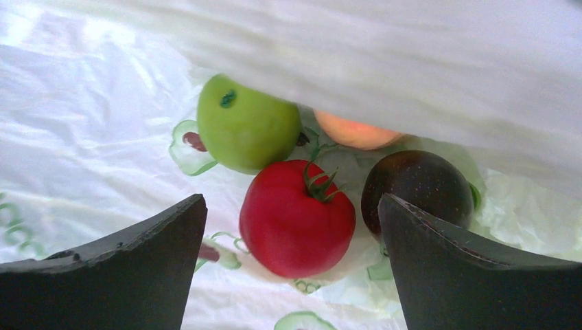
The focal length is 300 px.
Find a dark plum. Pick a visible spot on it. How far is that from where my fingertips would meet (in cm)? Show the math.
Where the fingertips would meet: pixel (292, 200), depth: about 14.9 cm
Dark plum: pixel (418, 187), depth: about 16.3 cm
Ahead = object depth - fingertip depth = 16.3 - 14.9 = 1.4 cm
Right of the fingertips: about 7.0 cm
Down from the fingertips: about -0.5 cm
Straight-line distance = sqrt(ahead^2 + right^2 + down^2) = sqrt(1.4^2 + 7.0^2 + (-0.5)^2) = 7.2 cm
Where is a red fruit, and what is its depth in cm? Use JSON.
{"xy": [295, 221], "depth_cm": 17.7}
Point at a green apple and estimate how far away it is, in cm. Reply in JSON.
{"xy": [247, 124], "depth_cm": 19.8}
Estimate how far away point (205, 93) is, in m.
0.21
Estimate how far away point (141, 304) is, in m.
0.09
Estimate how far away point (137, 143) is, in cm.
32.0
